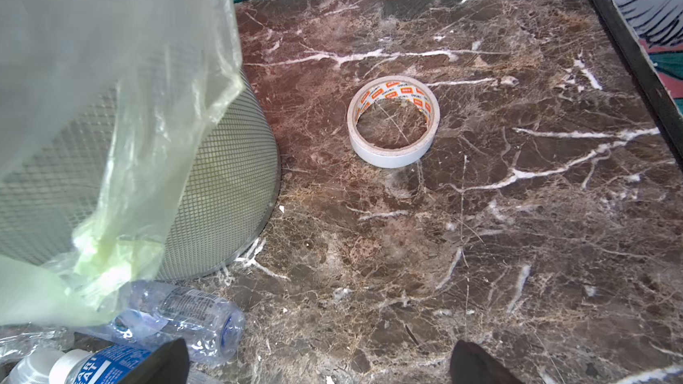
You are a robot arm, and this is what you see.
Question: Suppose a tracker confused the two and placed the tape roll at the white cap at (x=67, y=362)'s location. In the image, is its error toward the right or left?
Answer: Left

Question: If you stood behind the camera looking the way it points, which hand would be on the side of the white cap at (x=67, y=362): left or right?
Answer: Left

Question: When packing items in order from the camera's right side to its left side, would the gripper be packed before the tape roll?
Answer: No

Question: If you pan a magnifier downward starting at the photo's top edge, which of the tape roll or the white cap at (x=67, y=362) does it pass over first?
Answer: The tape roll

